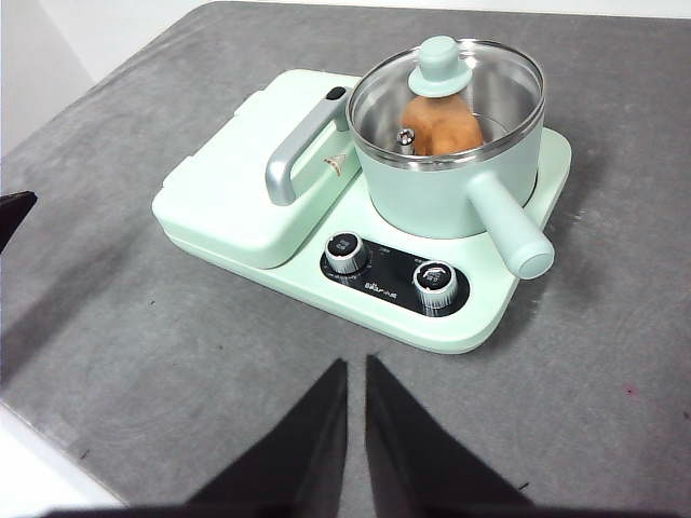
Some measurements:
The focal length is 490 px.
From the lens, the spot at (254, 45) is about 84.7cm away.
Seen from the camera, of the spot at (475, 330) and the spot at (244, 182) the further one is the spot at (244, 182).
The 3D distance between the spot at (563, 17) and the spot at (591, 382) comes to 54.7cm.
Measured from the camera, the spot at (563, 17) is 68.7cm away.
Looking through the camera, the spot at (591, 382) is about 37.1cm away.
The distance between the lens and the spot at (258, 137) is 51.3cm.
